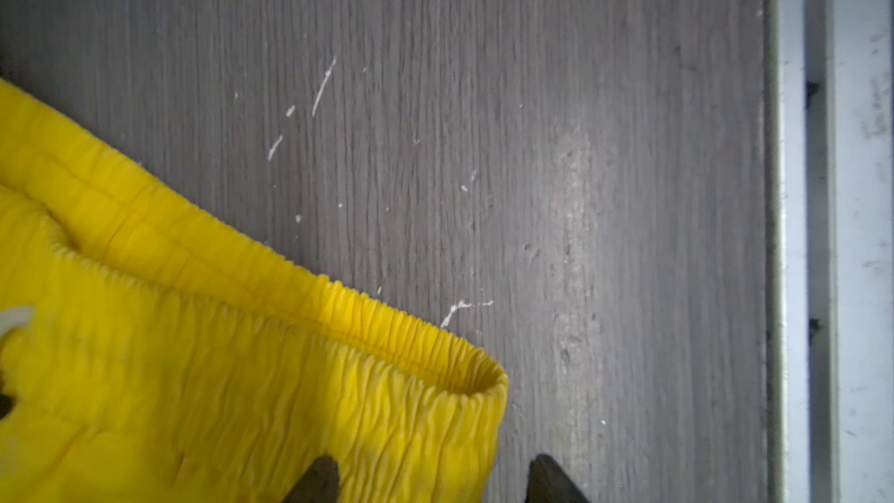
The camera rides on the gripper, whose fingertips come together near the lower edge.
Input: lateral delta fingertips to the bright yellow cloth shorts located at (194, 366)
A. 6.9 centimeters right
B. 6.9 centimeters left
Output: B
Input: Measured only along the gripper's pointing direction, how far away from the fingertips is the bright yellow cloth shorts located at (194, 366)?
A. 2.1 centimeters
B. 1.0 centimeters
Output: A
